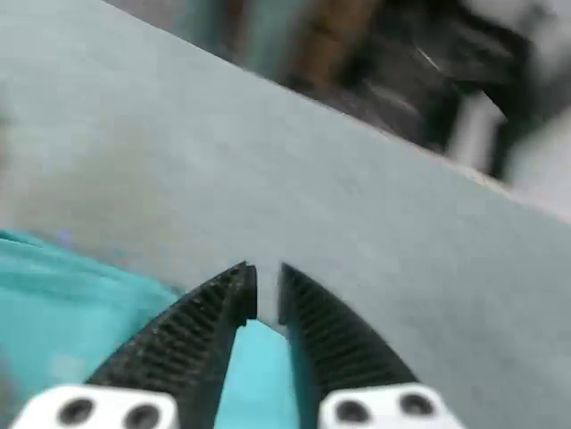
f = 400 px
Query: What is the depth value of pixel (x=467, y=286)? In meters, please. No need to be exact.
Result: roughly 0.36 meters
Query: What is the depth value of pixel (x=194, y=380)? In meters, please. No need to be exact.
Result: roughly 0.08 meters
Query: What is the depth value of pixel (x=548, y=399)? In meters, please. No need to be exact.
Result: roughly 0.34 meters
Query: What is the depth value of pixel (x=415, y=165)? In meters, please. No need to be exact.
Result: roughly 0.39 meters
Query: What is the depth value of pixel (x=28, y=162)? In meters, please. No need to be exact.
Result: roughly 0.34 meters
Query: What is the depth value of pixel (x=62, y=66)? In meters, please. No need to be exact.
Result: roughly 0.37 meters
